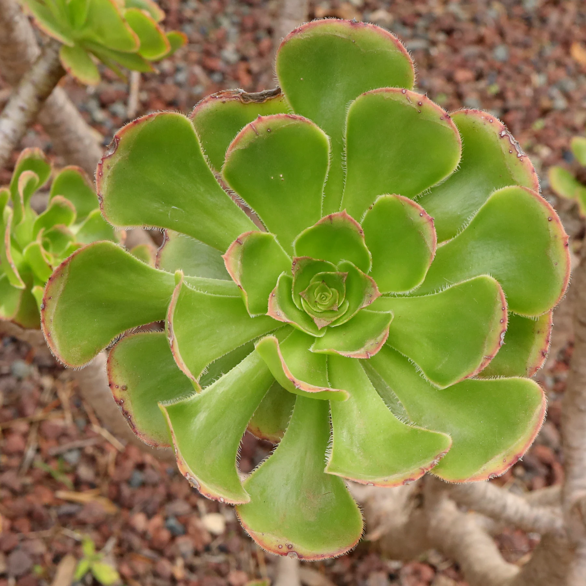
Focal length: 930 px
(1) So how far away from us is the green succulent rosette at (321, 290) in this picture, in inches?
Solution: 14.8 in
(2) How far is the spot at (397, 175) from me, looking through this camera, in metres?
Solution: 0.359 m
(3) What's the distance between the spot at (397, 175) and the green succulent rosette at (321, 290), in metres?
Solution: 0.056 m
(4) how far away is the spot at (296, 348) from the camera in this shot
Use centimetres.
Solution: 36.7 cm
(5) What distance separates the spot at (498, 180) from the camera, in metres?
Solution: 0.349 m
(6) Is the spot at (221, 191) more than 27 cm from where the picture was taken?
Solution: yes
